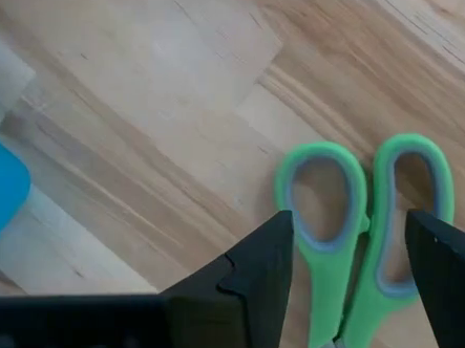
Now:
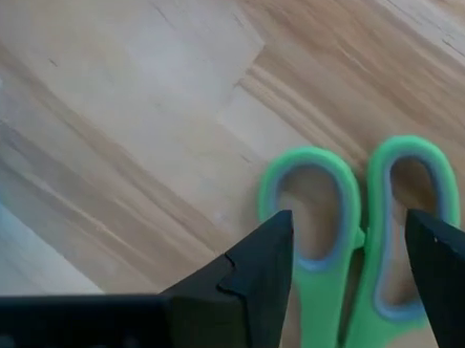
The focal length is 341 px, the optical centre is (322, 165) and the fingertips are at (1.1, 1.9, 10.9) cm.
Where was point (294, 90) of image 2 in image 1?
[308, 89]
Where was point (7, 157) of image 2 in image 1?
[39, 142]
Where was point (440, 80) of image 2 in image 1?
[440, 83]
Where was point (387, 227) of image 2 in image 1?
[390, 215]
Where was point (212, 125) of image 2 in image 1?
[232, 118]
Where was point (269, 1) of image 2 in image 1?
[286, 5]
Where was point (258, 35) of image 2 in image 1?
[276, 36]
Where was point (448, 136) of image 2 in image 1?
[446, 134]
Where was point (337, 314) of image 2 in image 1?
[343, 290]
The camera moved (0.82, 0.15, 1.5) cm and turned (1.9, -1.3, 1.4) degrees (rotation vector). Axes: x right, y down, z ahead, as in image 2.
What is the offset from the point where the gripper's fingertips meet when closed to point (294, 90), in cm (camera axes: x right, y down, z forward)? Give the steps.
Match in image 1: (308, 89)
Lens distortion: small
Corrected for the turn = (308, 89) rotated by (-1.9, 1.3, -1.4) degrees = (314, 101)
Disparity in x = 314 − 294 = 20 px
Pixels from centre = 314 − 322 = -8 px
Depth = (focal length × move right − pixels from centre × move ahead) ÷ disparity = (341 × 0.82 − (-8) × 1.5) ÷ 20 = (279.62 − (-12)) ÷ 20 = 291.62 ÷ 20 = 14.6 cm
Right of the camera = (x − centre x) × depth ÷ focal length = (294 − 322) × 14.6 ÷ 341 = -1.2 cm
Down from the camera = (y − centre y) × depth ÷ focal length = (90 − 165) × 14.6 ÷ 341 = -3.2 cm
From the fingertips = (right, down, depth) − fingertips = (-1.2, -3.2, 14.6) − (1.1, 1.9, 10.9) = (-2.3, -5.1, 3.7) cm
Would closing now pinch that exact spot? no
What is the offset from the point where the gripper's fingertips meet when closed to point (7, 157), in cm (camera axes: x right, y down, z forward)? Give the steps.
Match in image 1: (39, 142)
Lens distortion: small
Corrected for the turn = (39, 142) rotated by (-1.9, 1.3, -1.4) degrees = (52, 160)
Disparity in x = 52 − 7 = 45 px
Pixels from centre = 52 − 322 = -270 px
Depth = (focal length × move right − pixels from centre × move ahead) ÷ disparity = (341 × 0.82 − (-270) × 1.5) ÷ 45 = (279.62 − (-405)) ÷ 45 = 684.62 ÷ 45 = 15.2 cm
Right of the camera ≈ -14.2 cm
Down from the camera ≈ -0.4 cm
From the fingertips = (right, down, depth) − fingertips = (-14.2, -0.4, 15.2) − (1.1, 1.9, 10.9) = (-15.3, -2.3, 4.3) cm
Would closing now pinch that exact spot? no
